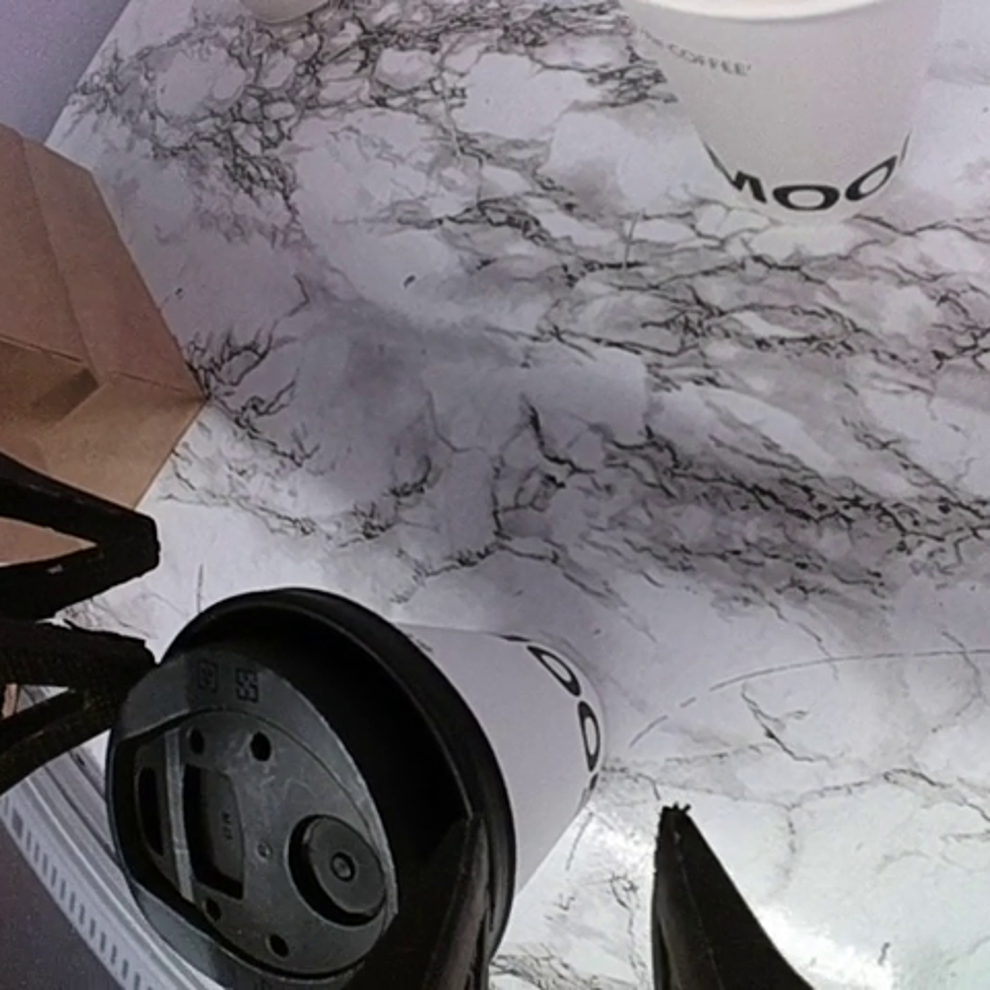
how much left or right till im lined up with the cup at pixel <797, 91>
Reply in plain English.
Seen from the wrist camera, the cup at pixel <797, 91> is offset from the fingertips by 0.050 metres right.

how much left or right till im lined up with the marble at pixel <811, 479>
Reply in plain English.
Seen from the wrist camera, the marble at pixel <811, 479> is offset from the fingertips by 0.071 metres right.

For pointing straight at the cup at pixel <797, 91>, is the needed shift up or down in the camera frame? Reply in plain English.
For the jaws to point directly at the cup at pixel <797, 91>, the camera frame direction is up.

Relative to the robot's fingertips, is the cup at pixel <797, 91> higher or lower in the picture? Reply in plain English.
The cup at pixel <797, 91> is higher in the picture.

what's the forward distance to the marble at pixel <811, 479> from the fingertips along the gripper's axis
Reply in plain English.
For the fingertips to be even with the marble at pixel <811, 479>, the arm must advance 0.116 metres.

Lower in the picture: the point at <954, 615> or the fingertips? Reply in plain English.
In the picture, the fingertips appear lower than the point at <954, 615>.

